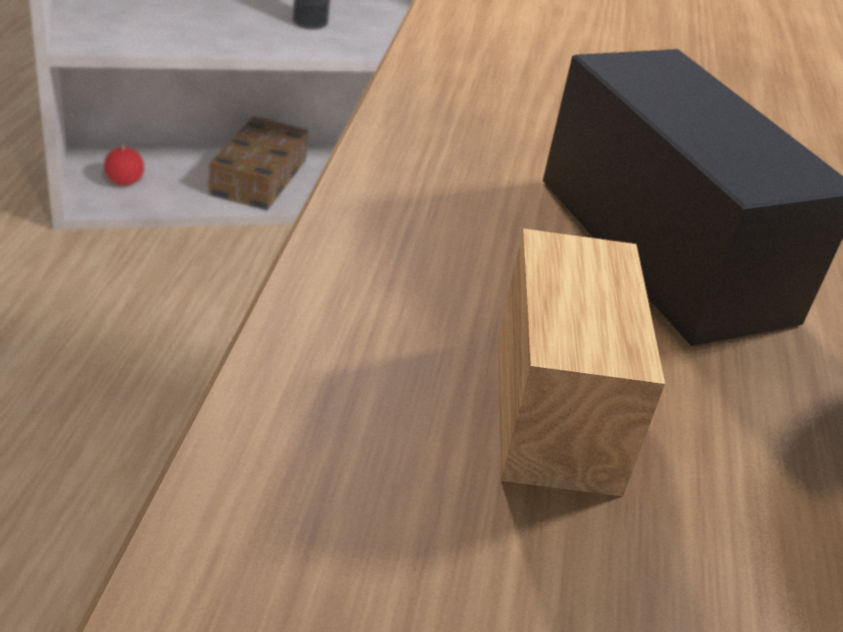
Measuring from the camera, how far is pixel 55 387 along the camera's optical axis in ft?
4.126

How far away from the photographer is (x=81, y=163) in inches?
64.16

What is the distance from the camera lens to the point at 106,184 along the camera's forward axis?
1.592m

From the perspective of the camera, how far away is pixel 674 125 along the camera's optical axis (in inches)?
11.09

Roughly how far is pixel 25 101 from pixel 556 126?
1.665 meters

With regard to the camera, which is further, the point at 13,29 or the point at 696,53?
the point at 13,29

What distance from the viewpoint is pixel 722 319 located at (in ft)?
0.910

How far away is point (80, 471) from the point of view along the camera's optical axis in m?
1.159

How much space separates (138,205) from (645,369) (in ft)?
4.712

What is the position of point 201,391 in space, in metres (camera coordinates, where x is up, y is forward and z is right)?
(-0.093, 1.286, -0.274)

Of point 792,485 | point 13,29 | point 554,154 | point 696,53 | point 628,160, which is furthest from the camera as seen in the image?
point 13,29

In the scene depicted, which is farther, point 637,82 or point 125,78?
point 125,78

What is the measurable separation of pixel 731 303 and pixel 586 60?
0.087 m

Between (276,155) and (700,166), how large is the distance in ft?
4.576

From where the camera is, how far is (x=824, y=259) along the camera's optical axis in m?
0.278

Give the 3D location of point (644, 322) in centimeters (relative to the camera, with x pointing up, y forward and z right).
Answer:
(-0.1, 22.8, 4.9)

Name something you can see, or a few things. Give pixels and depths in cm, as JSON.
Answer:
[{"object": "box", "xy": [695, 192], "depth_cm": 26.8}]

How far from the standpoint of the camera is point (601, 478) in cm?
23.0
